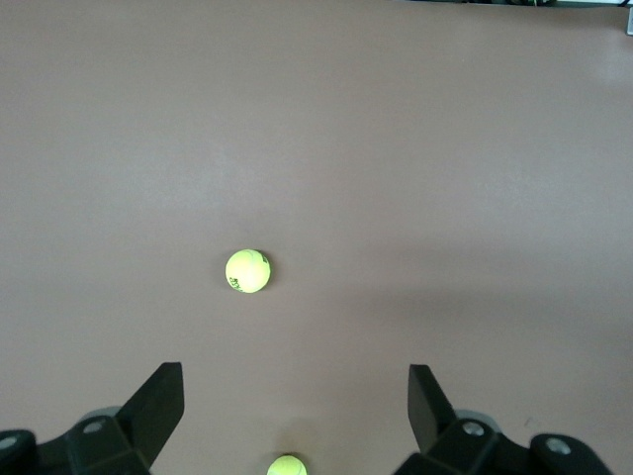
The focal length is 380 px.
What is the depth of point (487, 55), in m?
0.607
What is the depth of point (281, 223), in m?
0.630
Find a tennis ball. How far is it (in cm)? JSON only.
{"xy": [247, 266], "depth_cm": 58.3}
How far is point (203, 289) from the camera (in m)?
0.640
